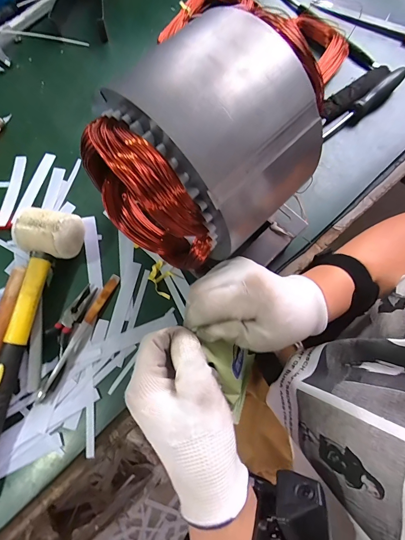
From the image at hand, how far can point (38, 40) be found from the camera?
1.531 feet

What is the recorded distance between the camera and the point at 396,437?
189 mm

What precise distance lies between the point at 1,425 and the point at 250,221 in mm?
309

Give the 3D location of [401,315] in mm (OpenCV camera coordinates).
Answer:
(151, 35, 234)

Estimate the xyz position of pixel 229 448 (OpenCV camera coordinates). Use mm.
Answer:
(16, 109, 184)

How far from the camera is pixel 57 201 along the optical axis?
1.235 feet

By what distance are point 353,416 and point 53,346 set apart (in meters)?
0.292

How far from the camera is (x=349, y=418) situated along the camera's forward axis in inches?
8.36

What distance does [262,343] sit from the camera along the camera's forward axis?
9.05 inches

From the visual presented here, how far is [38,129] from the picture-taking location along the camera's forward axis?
41.2cm

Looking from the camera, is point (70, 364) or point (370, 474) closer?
point (370, 474)

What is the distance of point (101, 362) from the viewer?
0.317m

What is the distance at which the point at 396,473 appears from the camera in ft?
0.590

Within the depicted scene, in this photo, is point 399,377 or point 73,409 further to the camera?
point 73,409

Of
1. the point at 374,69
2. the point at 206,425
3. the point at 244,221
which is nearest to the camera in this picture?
the point at 206,425

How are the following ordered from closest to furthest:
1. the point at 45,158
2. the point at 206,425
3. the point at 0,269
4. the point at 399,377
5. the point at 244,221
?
the point at 206,425 → the point at 399,377 → the point at 244,221 → the point at 0,269 → the point at 45,158

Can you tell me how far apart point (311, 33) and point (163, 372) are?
1.829 feet

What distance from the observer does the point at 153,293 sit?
342 mm

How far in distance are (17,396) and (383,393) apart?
33.1cm

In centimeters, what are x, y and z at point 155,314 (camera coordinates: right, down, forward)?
(-5.3, 5.0, 33.7)

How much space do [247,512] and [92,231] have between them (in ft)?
1.023

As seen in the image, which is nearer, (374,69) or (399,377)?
(399,377)

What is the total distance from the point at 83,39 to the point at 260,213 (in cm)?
42.2
